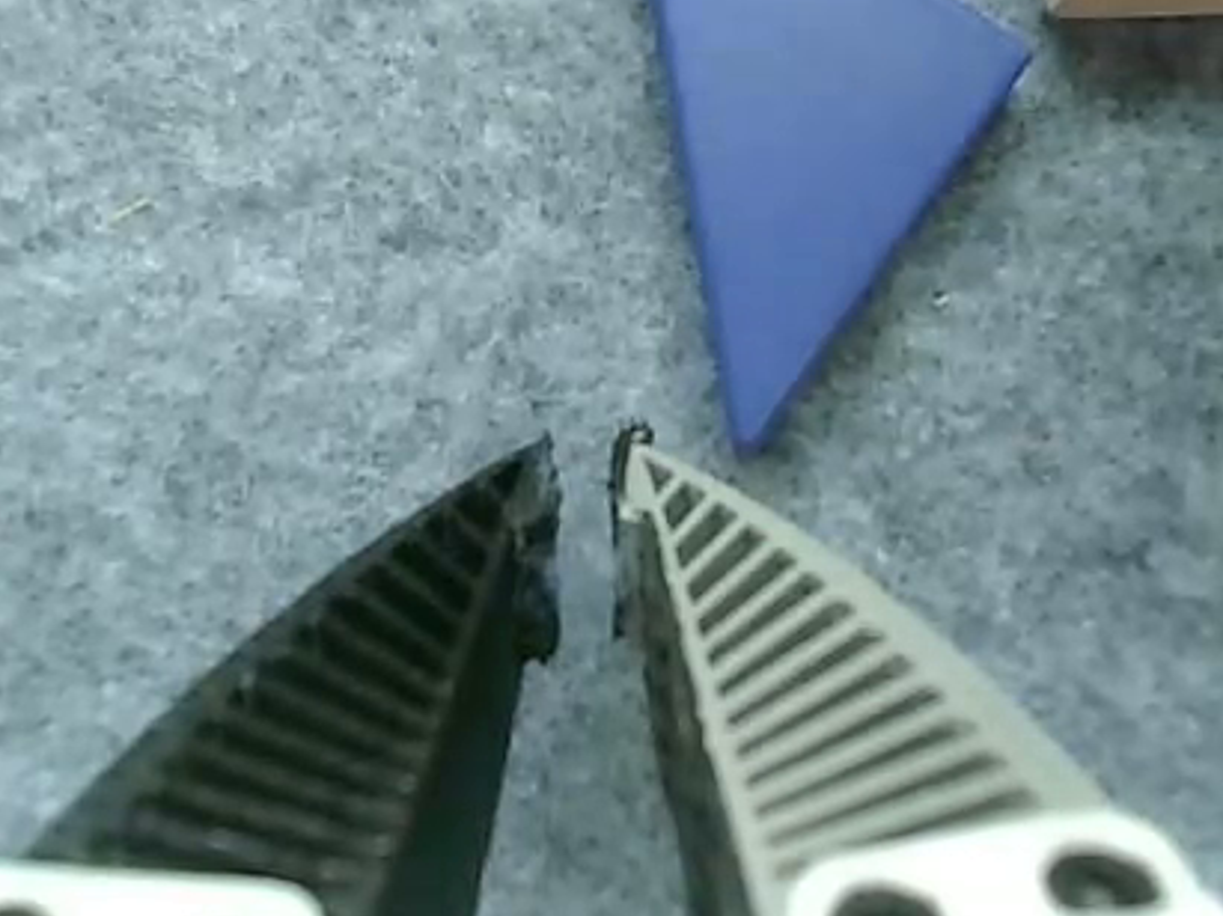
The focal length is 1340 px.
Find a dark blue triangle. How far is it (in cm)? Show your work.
Pixel: (807, 120)
Endpoints: (675, 121), (1029, 57)
Size in pixels = sqrt((1029 - 675)**2 + (121 - 57)**2) = 360 px
Actual size ~ 3.3 cm
Depth = focal length * actual size / size in pixels = 1340 * 3.3 / 360 = 12.3 cm
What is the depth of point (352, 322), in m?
0.14
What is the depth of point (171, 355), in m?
0.14
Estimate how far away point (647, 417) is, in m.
0.13
